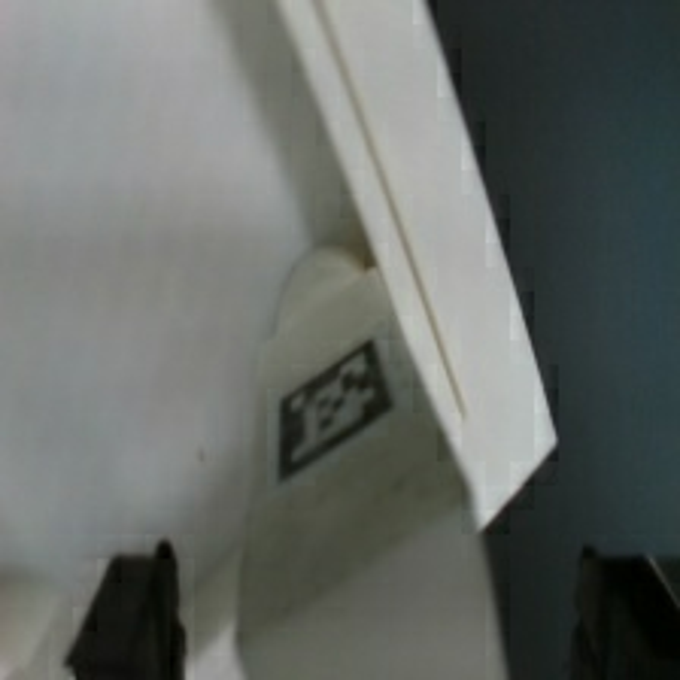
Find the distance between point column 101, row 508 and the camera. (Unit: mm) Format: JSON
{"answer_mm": 150}
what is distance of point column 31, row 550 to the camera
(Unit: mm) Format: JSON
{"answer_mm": 149}
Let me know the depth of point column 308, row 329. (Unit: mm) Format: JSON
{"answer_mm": 111}
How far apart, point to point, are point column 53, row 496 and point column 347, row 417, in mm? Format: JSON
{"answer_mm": 114}
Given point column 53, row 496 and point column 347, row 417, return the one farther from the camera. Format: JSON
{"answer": "point column 53, row 496"}
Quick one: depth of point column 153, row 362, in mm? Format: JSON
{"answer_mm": 144}
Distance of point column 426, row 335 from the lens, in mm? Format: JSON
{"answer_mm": 126}
